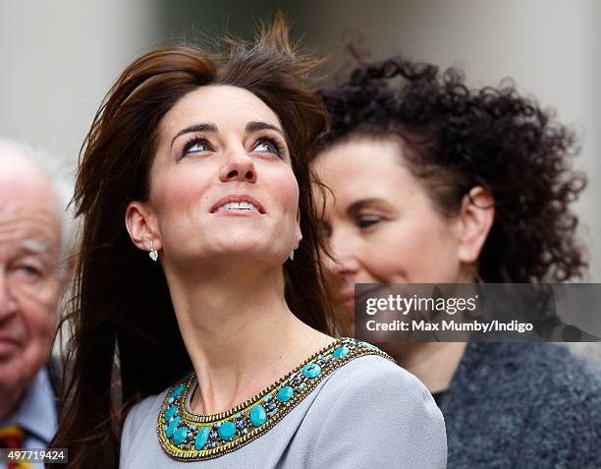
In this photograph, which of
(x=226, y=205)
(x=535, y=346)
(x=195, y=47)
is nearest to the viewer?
(x=226, y=205)

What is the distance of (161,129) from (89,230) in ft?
1.40

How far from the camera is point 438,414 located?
388 cm

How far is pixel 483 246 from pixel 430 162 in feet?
1.07

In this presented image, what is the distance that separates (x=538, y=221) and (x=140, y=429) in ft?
7.46

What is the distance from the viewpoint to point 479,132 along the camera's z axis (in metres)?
6.53

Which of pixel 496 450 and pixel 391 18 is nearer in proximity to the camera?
pixel 496 450

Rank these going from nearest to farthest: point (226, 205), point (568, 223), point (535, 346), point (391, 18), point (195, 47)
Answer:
1. point (226, 205)
2. point (195, 47)
3. point (535, 346)
4. point (568, 223)
5. point (391, 18)

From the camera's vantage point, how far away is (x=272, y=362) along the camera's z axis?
13.9 feet

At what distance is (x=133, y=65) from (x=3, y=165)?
0.92m

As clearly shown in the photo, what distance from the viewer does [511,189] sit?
6469mm

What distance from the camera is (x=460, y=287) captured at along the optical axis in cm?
607

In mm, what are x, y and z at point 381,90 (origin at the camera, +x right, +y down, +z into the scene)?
(239, -423, 6730)

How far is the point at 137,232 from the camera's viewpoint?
4574 millimetres

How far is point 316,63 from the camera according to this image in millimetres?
4965

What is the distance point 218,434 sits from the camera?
418 cm

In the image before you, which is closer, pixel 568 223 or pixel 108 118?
pixel 108 118

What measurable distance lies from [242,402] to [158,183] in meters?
0.50

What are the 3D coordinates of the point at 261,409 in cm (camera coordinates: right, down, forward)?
(-7, 31, 410)

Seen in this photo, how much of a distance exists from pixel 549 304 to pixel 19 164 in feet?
4.69

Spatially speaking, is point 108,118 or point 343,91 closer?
point 108,118

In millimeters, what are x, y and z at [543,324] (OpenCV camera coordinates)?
(603, 224, 5656)

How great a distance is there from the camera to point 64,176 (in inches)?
241
